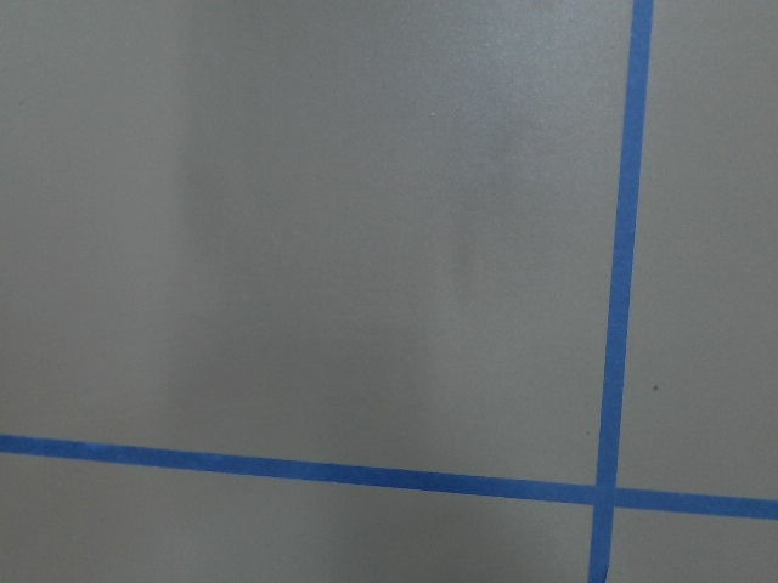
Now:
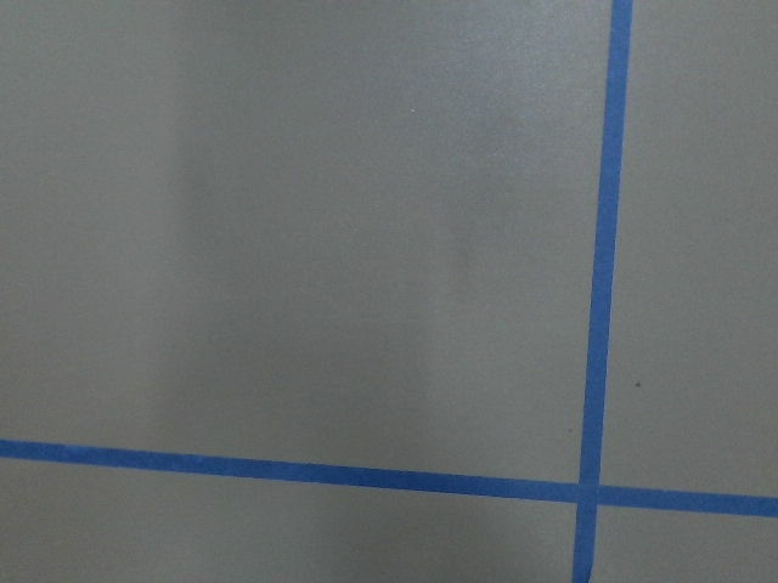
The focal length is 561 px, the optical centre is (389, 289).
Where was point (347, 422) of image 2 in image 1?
[365, 422]
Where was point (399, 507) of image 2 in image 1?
[416, 507]
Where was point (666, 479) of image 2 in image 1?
[683, 482]
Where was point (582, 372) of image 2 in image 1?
[600, 375]
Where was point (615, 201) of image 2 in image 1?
[634, 204]
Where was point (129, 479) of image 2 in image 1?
[148, 476]
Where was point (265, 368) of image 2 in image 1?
[284, 368]
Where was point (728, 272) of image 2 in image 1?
[747, 277]
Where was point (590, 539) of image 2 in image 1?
[606, 542]
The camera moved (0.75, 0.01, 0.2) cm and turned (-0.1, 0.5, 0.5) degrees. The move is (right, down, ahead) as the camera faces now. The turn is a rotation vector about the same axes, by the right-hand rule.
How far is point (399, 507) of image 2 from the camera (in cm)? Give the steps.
Same point in image 1: (416, 507)
Lens distortion: small
Without the rotation = (416, 507) rotated by (0.1, -0.5, -0.5) degrees = (413, 506)
Shift in x = 413 - 399 = 14 px
Pixels from centre = 413 - 389 = 24 px
Depth = (focal length * move right - pixels from centre * move ahead) / shift = (561 * 0.75 - 24 * 0.2) / 14 = (420.75 - 4.8) / 14 = 415.95 / 14 = 29.7 cm
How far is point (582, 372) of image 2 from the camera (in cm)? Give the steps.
Same point in image 1: (600, 375)
Lens distortion: small
Without the rotation = (600, 375) rotated by (0.1, -0.5, -0.5) degrees = (595, 372)
Shift in x = 595 - 582 = 13 px
Pixels from centre = 595 - 389 = 206 px
Depth = (focal length * move right - pixels from centre * move ahead) / shift = (561 * 0.75 - 206 * 0.2) / 13 = (420.75 - 41.2) / 13 = 379.55 / 13 = 29.2 cm
